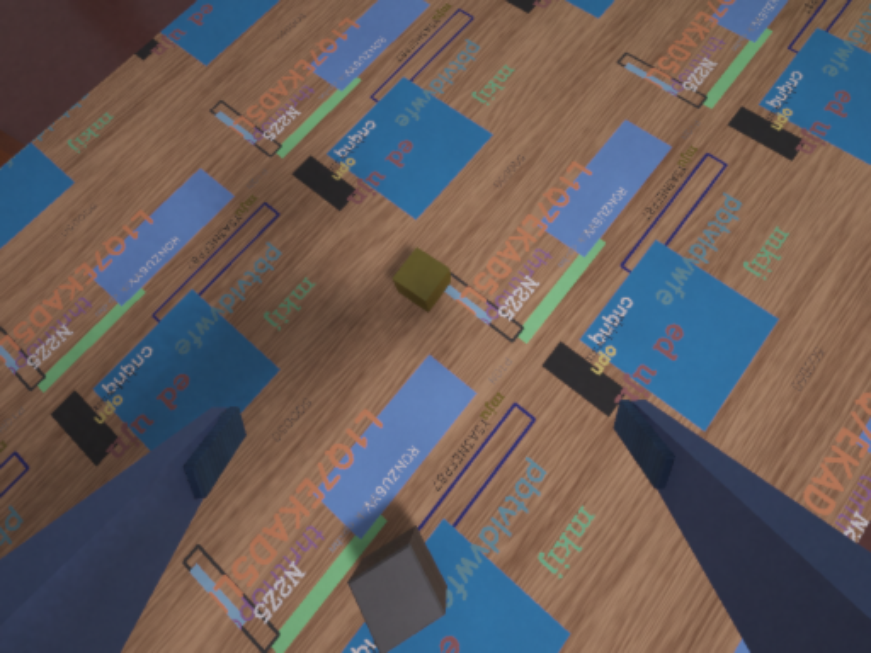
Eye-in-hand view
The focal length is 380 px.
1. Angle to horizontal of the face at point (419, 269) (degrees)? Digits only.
0
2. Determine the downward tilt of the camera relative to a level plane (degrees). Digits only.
76
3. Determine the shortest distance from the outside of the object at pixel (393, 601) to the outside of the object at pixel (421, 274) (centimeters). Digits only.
13
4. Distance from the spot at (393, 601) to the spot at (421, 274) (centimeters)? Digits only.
17
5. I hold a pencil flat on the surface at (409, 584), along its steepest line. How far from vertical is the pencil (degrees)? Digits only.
90
